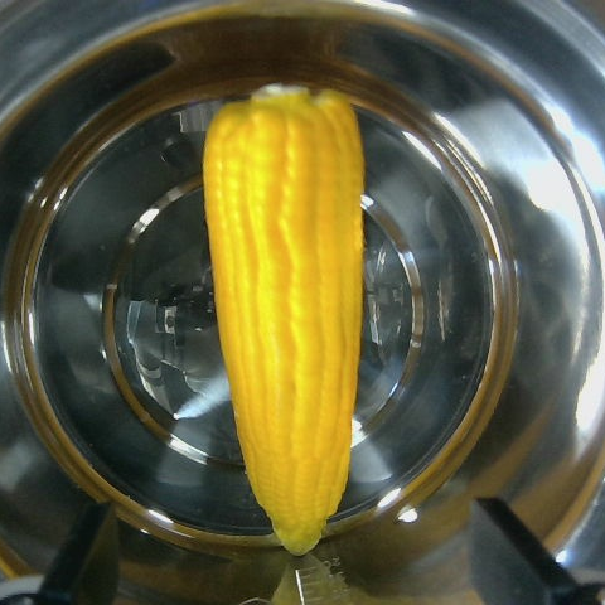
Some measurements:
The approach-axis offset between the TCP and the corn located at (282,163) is 0.8 inches.
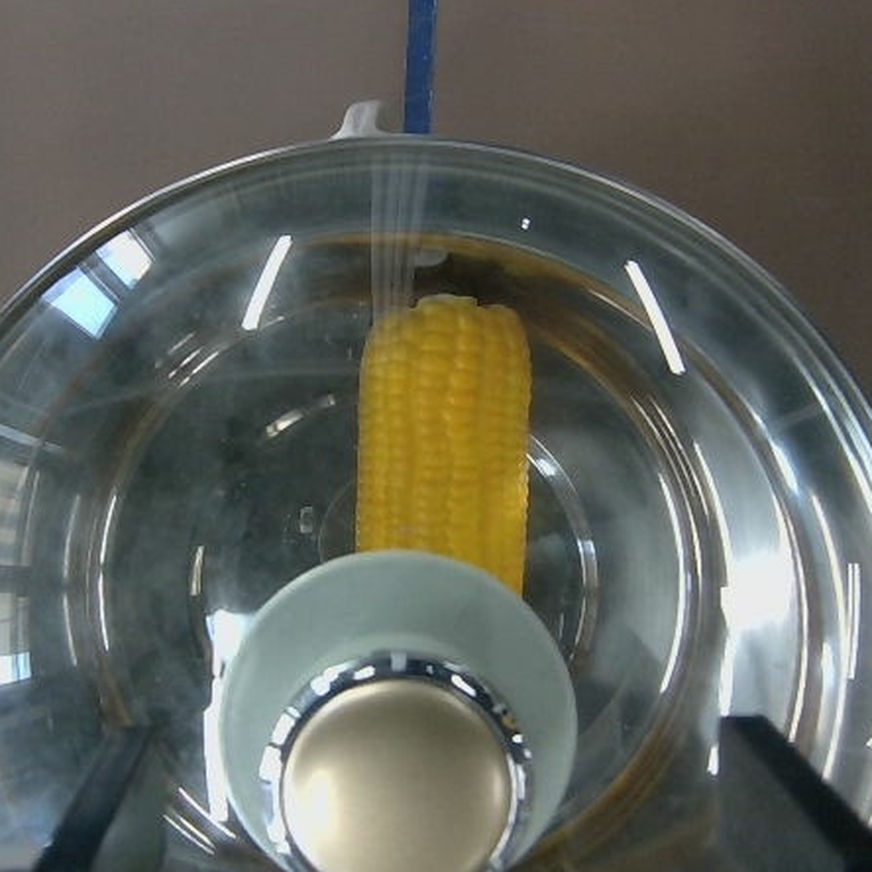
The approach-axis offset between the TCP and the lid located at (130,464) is 3.9 inches.
